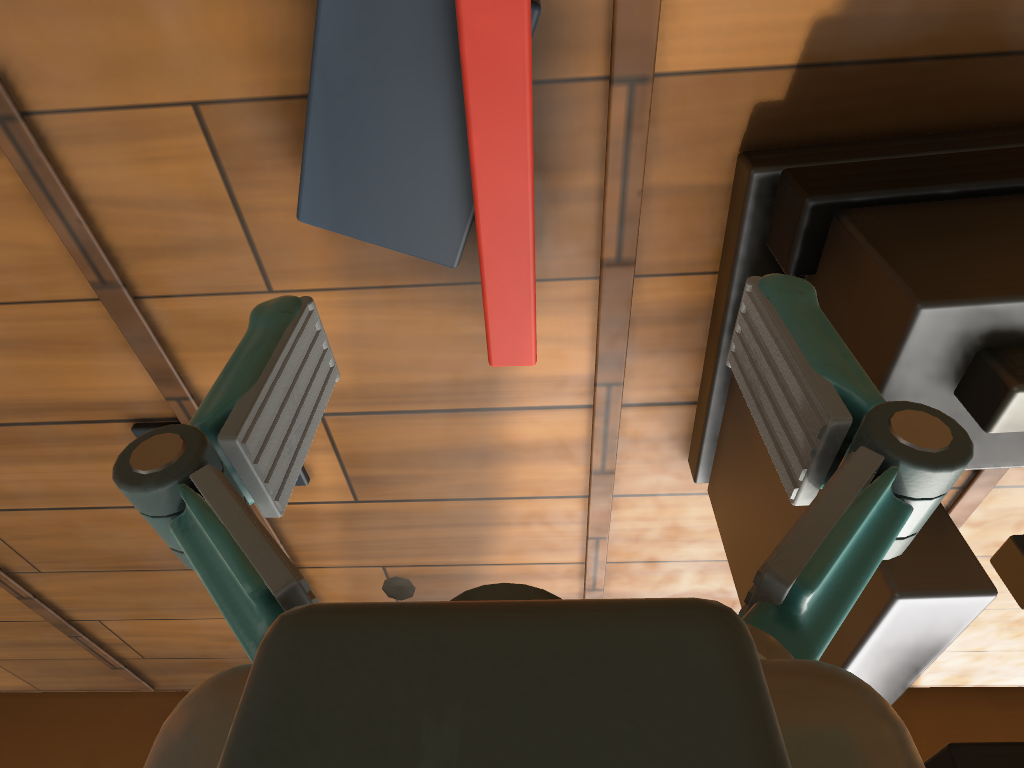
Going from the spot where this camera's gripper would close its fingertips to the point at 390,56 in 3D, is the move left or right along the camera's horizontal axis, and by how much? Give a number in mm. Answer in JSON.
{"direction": "left", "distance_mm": 39}

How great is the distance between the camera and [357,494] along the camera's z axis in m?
0.361

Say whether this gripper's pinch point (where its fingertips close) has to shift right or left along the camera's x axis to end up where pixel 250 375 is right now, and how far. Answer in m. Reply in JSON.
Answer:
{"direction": "left", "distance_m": 0.054}

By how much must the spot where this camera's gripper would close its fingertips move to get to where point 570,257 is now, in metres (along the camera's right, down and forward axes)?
(0.021, -0.041, 0.109)

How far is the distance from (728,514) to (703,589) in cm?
18.4

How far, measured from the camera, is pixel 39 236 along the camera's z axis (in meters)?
0.242

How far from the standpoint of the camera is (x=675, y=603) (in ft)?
0.119

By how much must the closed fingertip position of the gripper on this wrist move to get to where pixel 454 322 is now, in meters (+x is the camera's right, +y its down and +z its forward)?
(-0.031, -0.015, 0.133)

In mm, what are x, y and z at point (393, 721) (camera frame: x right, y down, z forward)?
(-7, 19, 32)

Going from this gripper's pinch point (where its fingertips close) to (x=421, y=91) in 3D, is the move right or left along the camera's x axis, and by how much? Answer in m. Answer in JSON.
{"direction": "left", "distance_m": 0.031}

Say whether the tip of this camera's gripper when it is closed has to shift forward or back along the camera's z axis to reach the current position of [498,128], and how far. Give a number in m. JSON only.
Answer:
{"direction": "forward", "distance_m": 0.035}

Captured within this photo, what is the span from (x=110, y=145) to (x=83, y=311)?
91 mm

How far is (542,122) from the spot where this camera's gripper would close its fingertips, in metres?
0.109

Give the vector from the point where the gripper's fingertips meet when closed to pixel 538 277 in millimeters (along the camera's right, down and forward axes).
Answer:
(8, -33, 116)

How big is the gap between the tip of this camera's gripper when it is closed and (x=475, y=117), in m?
0.074

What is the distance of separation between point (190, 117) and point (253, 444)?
167 mm

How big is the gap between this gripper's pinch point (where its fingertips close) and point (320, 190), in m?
0.105

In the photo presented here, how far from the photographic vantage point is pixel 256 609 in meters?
0.079

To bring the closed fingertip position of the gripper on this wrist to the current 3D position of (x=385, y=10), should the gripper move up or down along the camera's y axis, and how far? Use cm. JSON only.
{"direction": "up", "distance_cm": 9.1}

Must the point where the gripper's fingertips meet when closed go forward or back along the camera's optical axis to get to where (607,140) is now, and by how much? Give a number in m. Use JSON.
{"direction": "forward", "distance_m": 0.071}
